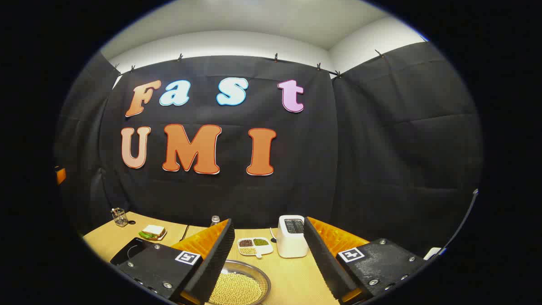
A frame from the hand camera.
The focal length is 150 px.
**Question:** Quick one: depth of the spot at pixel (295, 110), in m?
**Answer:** about 0.925 m

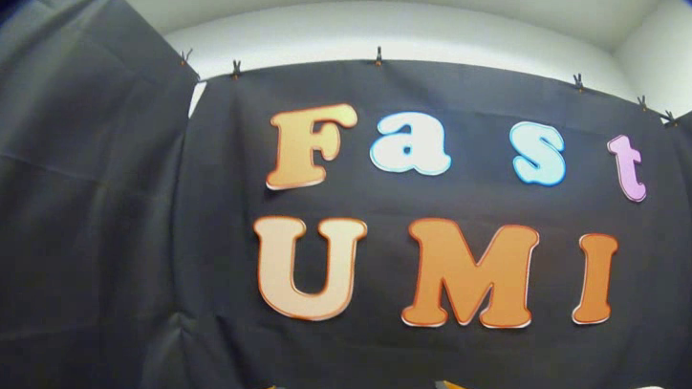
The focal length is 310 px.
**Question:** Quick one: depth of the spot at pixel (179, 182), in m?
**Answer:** about 0.931 m

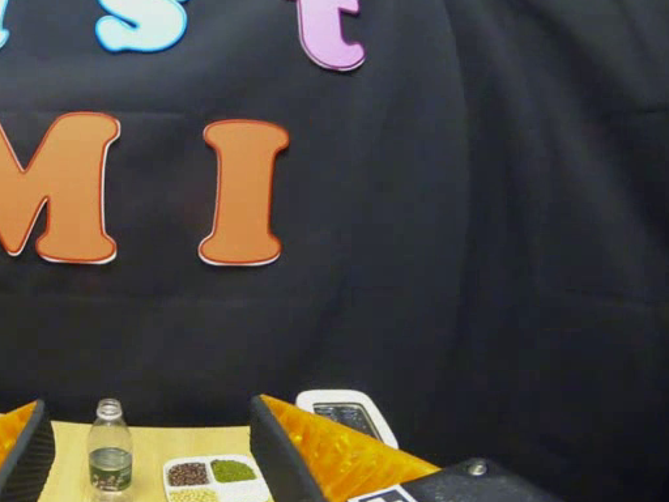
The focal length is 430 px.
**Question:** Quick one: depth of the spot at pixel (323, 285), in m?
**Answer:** about 0.864 m

